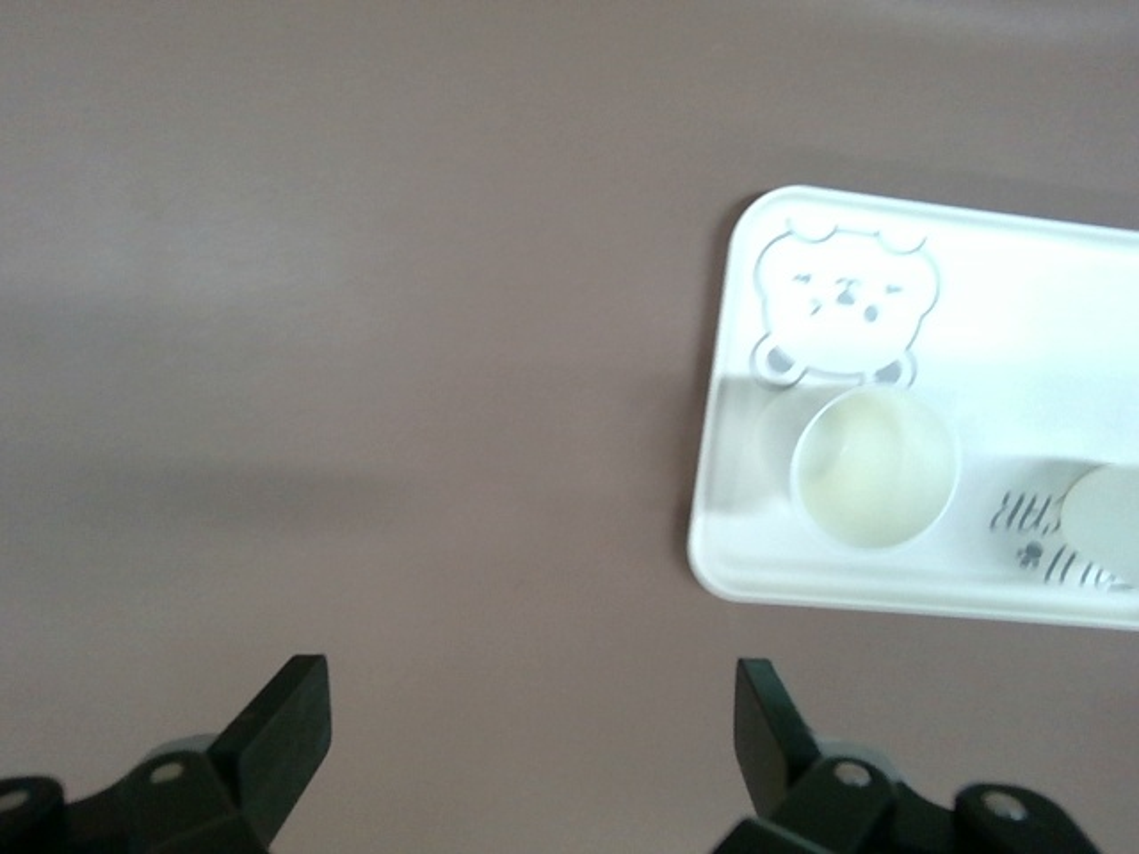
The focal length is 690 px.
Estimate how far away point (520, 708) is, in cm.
39.5
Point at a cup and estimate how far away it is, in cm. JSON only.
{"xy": [872, 467], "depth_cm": 37.1}
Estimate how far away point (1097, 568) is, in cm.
40.1
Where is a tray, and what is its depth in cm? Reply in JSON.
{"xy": [993, 312], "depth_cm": 37.0}
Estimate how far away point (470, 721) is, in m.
0.394
